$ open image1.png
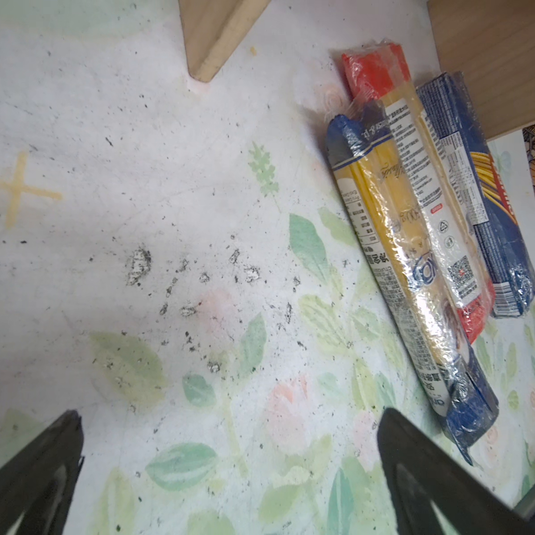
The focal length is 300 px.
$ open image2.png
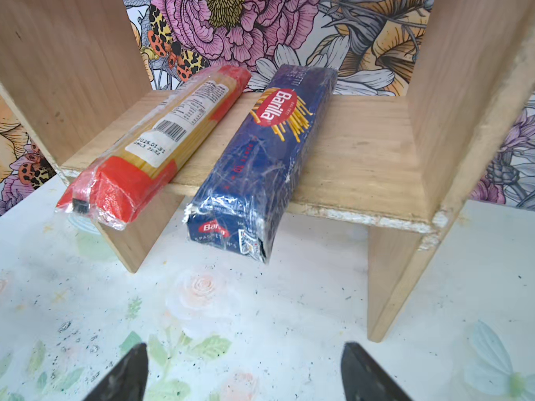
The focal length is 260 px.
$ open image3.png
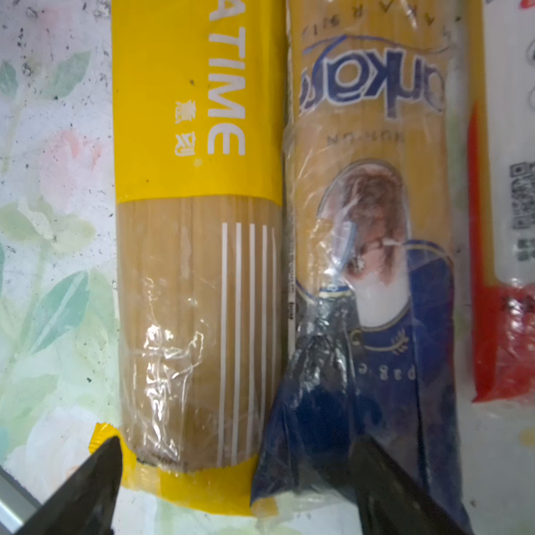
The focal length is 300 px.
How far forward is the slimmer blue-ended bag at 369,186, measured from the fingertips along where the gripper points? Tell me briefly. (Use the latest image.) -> The slimmer blue-ended bag at 369,186: 49 millimetres.
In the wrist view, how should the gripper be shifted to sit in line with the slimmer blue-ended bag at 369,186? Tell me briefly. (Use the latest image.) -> 49 millimetres to the right and 68 millimetres up.
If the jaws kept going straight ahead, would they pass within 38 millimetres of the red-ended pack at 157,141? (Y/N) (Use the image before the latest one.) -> N.
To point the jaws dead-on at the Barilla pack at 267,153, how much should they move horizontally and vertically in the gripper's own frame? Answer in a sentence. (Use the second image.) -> Move 18 millimetres to the right and 34 millimetres up to align with the Barilla pack at 267,153.
